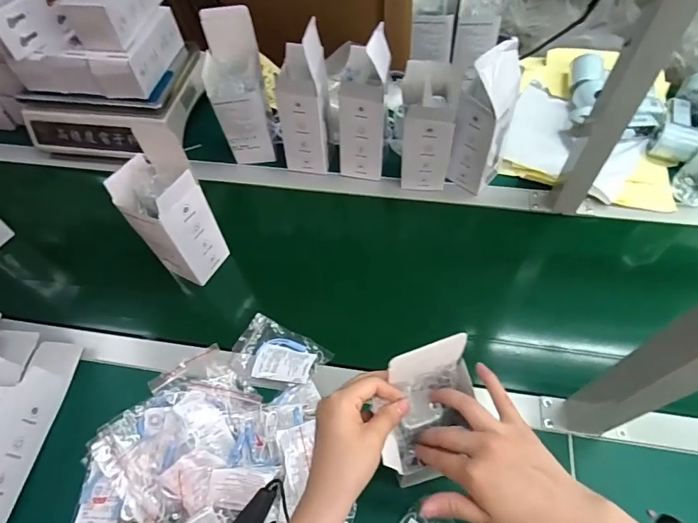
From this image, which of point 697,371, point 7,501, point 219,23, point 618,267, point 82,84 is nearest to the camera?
point 697,371

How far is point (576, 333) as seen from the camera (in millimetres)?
1027

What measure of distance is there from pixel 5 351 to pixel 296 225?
1.885 ft

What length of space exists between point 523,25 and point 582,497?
151.7 cm

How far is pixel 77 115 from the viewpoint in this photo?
2.547ft

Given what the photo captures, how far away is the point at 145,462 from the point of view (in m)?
0.513

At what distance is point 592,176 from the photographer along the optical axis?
2.058ft

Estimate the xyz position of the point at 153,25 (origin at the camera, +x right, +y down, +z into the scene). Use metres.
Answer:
(-0.322, -0.390, 0.722)

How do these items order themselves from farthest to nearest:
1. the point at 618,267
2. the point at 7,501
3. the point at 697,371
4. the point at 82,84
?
the point at 618,267 → the point at 82,84 → the point at 7,501 → the point at 697,371

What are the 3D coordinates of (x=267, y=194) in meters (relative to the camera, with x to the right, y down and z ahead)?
(-0.182, -0.151, 0.980)

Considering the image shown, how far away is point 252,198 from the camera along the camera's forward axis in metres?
0.977

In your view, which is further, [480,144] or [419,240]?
[419,240]

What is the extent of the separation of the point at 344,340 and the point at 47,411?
47.5cm

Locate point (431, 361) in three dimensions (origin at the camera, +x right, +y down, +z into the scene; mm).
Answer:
(71, 86, 378)

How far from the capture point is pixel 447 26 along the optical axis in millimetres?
756

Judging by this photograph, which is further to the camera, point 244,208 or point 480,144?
point 244,208

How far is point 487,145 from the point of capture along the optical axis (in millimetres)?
643

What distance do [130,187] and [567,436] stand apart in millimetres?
629

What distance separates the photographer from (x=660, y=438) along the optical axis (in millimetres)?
712

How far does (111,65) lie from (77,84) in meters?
0.089

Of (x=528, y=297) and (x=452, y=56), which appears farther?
(x=528, y=297)

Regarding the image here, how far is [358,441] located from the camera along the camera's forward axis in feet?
1.107

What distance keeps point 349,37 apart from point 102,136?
19.35 inches
